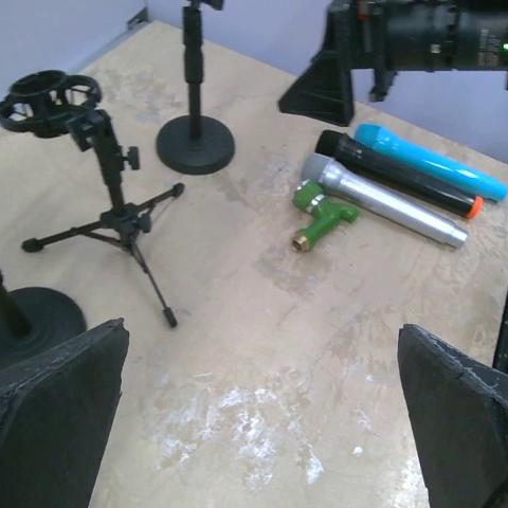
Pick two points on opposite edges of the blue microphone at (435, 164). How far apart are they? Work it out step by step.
Actual span ≈ 23.4 cm
Edge pixels: (358, 129), (505, 196)
Span in pixels = sqrt((505 - 358)^2 + (196 - 129)^2) = 162 px
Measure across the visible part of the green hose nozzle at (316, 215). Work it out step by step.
Actual span ≈ 6.8 cm
Edge pixels: (298, 188), (328, 232)
Span in pixels = sqrt((328 - 298)^2 + (232 - 188)^2) = 53 px
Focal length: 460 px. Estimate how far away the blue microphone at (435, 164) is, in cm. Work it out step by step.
Depth = focal length * actual span / span in pixels = 460 * 23.4 / 162 = 66.4 cm
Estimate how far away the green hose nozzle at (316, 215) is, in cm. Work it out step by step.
Depth = focal length * actual span / span in pixels = 460 * 6.8 / 53 = 59.0 cm
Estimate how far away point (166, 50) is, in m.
0.770
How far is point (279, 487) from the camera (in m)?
0.413
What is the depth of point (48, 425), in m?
0.097
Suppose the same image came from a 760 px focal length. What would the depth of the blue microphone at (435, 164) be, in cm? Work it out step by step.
Depth = focal length * actual span / span in pixels = 760 * 23.4 / 162 = 109.8 cm
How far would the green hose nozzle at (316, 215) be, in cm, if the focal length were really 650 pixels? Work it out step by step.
Depth = focal length * actual span / span in pixels = 650 * 6.8 / 53 = 83.4 cm
